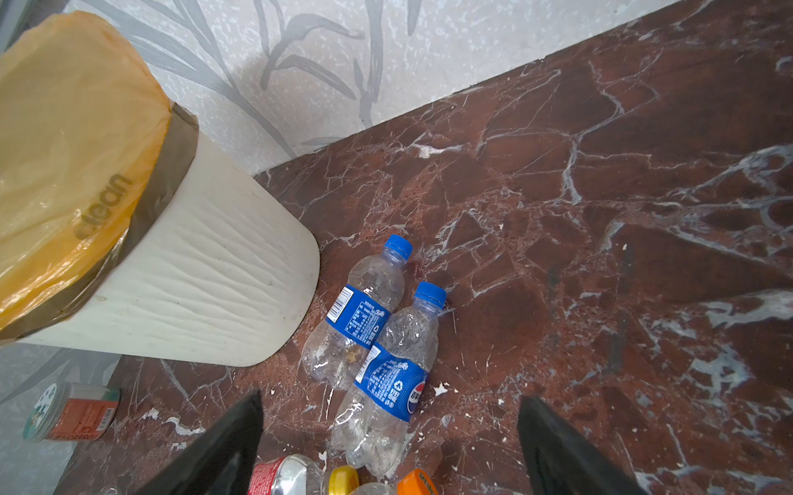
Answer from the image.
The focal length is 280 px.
To back off from the bottle seen at (340, 341), should the gripper head right or left in the camera's view?
=> right
Seen from the camera, to align the gripper with the bottle seen at (340, 341), should I move the bottle seen at (340, 341) left or right?
=> right
